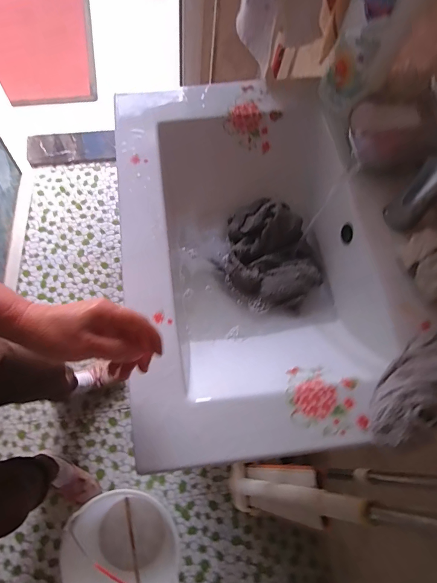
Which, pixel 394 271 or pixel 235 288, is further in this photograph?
pixel 235 288

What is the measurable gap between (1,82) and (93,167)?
0.686 meters

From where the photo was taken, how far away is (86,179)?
59.55 inches

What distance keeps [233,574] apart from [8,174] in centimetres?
160.5

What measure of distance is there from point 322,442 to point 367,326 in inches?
8.21

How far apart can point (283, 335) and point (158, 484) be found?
2.714 feet

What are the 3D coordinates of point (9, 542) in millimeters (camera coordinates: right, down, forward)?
(-651, 786, 958)

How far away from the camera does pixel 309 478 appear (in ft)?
2.189

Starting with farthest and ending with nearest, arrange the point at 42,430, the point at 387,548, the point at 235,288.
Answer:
the point at 42,430 > the point at 387,548 > the point at 235,288

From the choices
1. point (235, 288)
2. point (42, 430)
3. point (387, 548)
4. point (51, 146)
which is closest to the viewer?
point (235, 288)

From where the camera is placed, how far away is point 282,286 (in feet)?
1.852

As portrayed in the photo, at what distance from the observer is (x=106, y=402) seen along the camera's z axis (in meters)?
1.147

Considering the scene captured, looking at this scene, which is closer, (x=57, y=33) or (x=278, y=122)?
(x=278, y=122)

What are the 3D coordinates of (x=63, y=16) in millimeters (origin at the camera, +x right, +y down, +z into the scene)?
(-911, -1590, 2081)

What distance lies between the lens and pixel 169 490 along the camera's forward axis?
1055 mm

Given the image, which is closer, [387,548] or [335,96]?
[335,96]

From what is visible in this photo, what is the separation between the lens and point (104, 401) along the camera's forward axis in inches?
45.17

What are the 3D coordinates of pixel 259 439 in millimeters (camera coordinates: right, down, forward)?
(47, 174, 388)

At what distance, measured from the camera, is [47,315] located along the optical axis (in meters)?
0.295

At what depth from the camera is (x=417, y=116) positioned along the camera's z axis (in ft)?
1.755

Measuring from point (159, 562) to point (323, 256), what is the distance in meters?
0.897

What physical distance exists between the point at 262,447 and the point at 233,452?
0.034m

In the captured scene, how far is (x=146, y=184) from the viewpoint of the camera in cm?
53.0
